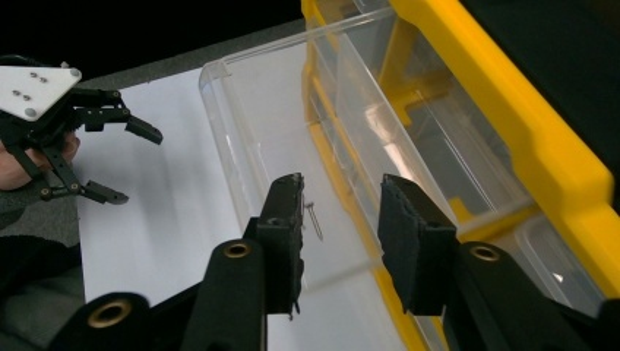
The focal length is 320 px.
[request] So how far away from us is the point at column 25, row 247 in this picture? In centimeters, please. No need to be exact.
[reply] 52cm
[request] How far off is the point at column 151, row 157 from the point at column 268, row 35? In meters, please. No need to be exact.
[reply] 0.99m
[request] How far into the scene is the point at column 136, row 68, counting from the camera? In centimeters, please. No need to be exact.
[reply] 128cm
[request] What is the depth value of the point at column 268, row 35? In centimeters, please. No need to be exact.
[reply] 130cm
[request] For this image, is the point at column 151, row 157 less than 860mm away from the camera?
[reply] yep
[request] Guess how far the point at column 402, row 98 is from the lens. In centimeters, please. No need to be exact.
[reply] 24cm
